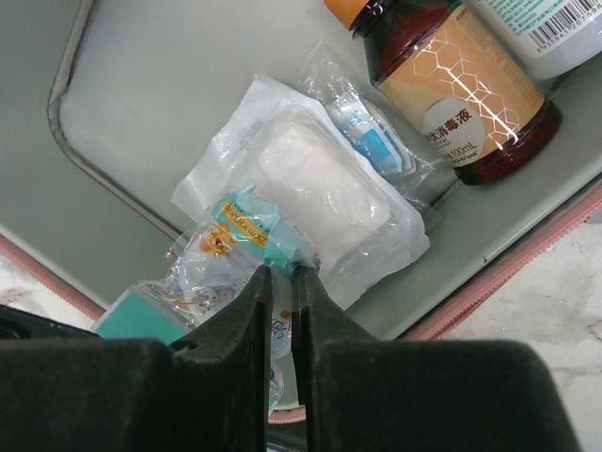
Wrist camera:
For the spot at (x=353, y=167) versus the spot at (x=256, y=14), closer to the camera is the spot at (x=353, y=167).
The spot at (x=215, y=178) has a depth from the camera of 19 centimeters.
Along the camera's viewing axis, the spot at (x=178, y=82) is 20 centimeters out.
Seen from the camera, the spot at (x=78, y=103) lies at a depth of 21 centimeters.
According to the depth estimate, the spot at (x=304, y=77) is 18 centimeters from the camera.
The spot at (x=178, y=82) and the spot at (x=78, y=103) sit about 7 centimeters from each other.
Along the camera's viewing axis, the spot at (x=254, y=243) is 14 centimeters out.
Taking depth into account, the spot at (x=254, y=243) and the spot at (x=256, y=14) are 11 centimeters apart.
